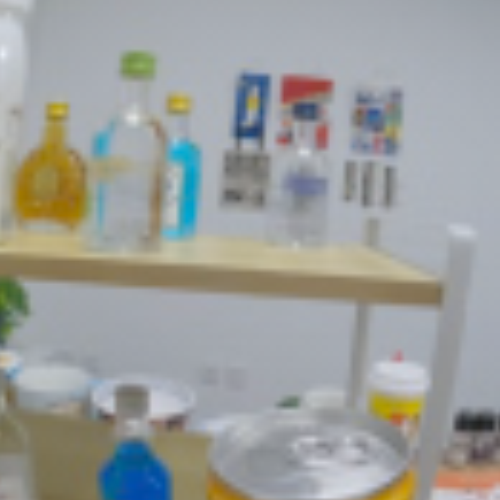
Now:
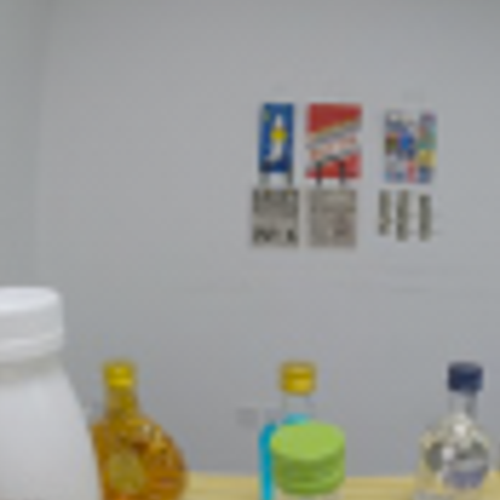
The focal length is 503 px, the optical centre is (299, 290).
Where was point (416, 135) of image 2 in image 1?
[384, 109]
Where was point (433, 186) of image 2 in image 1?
[399, 159]
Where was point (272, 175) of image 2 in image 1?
[245, 140]
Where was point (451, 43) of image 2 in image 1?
[423, 26]
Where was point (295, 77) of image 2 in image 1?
[273, 51]
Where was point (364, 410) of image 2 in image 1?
[323, 374]
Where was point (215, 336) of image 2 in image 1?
[181, 292]
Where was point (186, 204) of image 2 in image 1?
hidden
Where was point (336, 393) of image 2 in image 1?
[296, 355]
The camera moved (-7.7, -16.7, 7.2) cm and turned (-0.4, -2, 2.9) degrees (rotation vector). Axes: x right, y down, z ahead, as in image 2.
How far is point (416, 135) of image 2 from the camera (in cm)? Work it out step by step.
Match in image 1: (384, 109)
Lens distortion: too large to triangulate
Estimated depth ≈ 188.2 cm
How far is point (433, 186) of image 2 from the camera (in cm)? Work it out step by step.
Match in image 1: (399, 159)
Lens distortion: too large to triangulate
Estimated depth ≈ 191.6 cm
